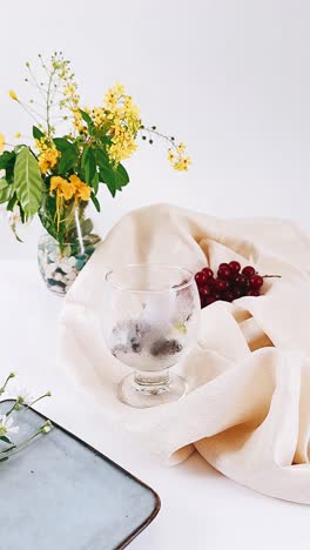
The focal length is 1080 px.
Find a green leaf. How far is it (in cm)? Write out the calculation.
Location: (27, 182)
Edge pixels: (24, 147), (31, 219)
Size in pixels = sqrt((31 - 24)^2 + (219 - 147)^2) = 72 px
Real size ≈ 8.3 cm
Depth = focal length * real size / size in pixels = 1080 * 8.3 / 72 = 124.5 cm
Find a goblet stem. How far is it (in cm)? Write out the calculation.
Location: (152, 381)
Edge pixels: (134, 380), (168, 380)
Size in pixels = 168 - 134 = 34 px
Real size ≈ 3.5 cm
Depth = focal length * real size / size in pixels = 1080 * 3.5 / 34 = 111.2 cm
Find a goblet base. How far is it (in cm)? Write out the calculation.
Location: (150, 389)
Edge pixels: (118, 391), (186, 387)
Size in pixels = sqrt((186 - 118)^2 + (391 - 387)^2) = 68 px
Real size ≈ 7.0 cm
Depth = focal length * real size / size in pixels = 1080 * 7.0 / 68 = 111.2 cm
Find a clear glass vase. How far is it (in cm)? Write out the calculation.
Location: (67, 253)
Edge pixels: (47, 287), (88, 216)
Size in pixels = sqrt((88 - 47)^2 + (287 - 216)^2) = 82 px
Real size ≈ 10.1 cm
Depth = focal length * real size / size in pixels = 1080 * 10.1 / 82 = 133.0 cm
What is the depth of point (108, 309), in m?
1.10
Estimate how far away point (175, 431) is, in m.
1.02
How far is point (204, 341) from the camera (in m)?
1.17
